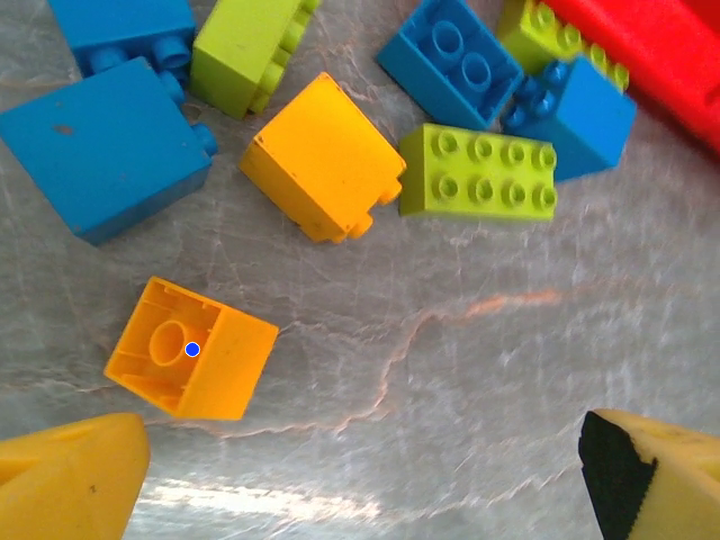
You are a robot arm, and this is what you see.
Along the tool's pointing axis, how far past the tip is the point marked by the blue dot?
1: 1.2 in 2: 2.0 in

1

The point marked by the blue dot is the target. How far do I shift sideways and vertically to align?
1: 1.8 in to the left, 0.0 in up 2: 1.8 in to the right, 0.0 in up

1

